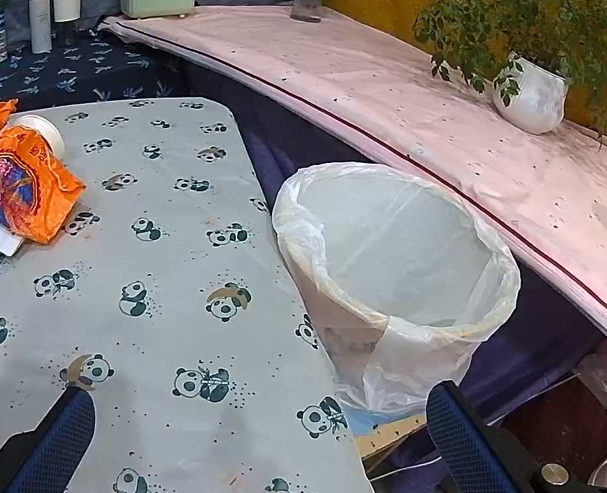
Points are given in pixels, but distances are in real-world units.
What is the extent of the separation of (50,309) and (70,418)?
0.730 feet

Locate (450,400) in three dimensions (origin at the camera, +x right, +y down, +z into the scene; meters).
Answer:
(0.039, 0.039, 0.097)

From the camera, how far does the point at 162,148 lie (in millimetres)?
460

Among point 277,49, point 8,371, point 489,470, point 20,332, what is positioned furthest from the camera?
point 277,49

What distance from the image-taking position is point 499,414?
0.628 metres

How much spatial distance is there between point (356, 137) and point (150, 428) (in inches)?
17.03

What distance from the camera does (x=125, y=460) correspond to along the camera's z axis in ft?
0.640

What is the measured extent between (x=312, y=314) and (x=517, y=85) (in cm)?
64.3

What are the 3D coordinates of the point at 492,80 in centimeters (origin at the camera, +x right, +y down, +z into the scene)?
(38.5, -33.6, 71.7)

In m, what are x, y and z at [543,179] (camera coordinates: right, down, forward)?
(0.368, -0.107, 0.545)

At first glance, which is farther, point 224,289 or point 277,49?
point 277,49

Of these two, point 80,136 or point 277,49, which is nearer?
point 80,136

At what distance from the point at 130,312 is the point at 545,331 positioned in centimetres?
60.4

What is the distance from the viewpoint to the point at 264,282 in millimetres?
321

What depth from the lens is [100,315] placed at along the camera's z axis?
26.8 centimetres

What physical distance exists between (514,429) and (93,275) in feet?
2.158

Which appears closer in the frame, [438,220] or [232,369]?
[232,369]

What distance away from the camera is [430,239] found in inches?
19.56

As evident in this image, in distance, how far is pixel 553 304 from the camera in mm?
544

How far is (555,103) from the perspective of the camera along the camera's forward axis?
25.88 inches

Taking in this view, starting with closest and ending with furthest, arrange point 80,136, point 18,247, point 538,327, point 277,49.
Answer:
point 18,247 → point 80,136 → point 538,327 → point 277,49

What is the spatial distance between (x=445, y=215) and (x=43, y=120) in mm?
470

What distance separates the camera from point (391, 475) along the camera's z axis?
0.870m
